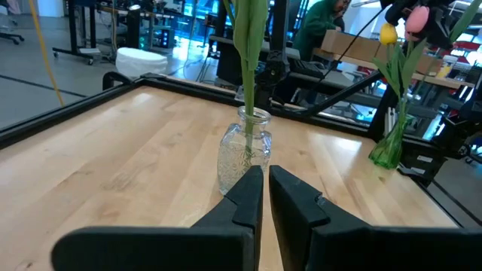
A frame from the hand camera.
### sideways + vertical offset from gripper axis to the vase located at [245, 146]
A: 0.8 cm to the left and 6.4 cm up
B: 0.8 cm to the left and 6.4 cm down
B

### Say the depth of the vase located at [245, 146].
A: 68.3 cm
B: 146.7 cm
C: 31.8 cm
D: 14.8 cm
C

